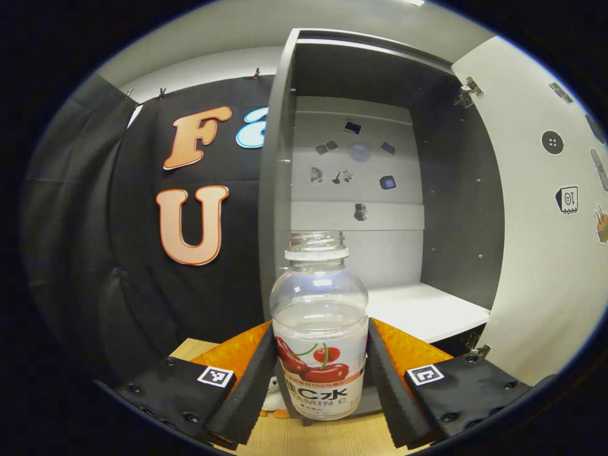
range to pixel 185,173 ... 68 centimeters.
depth difference (pixel 232,266 farther than pixel 359,95) ... 19 centimeters.
Euclidean distance pixel 152,301 to pixel 237,234 ... 59 centimeters.
pixel 359,95 / pixel 467,159 distance ... 39 centimeters.
3D dist pixel 468,171 to pixel 185,173 ... 90 centimeters.
depth to pixel 237,234 ... 67 centimeters.
camera-to-pixel 152,301 distance ... 68 centimeters.
distance camera to pixel 468,171 ... 30 centimeters.
